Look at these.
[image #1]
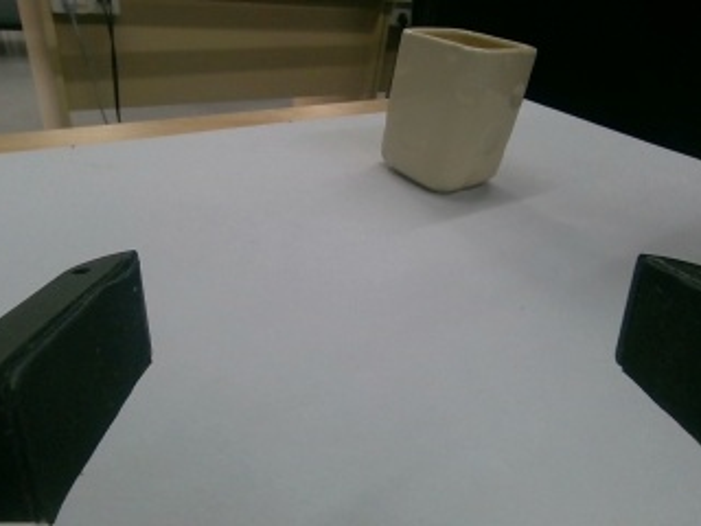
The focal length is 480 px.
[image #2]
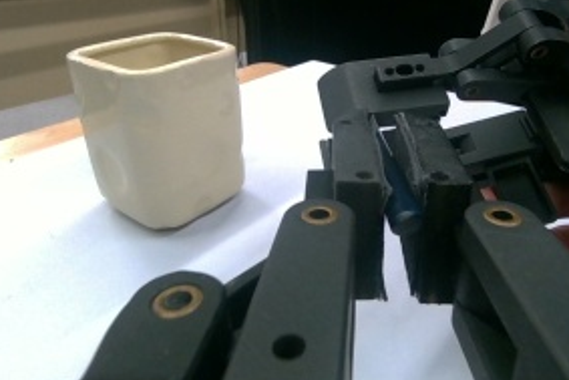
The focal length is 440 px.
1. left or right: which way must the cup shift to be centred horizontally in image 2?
Right.
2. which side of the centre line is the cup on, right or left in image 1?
Right.
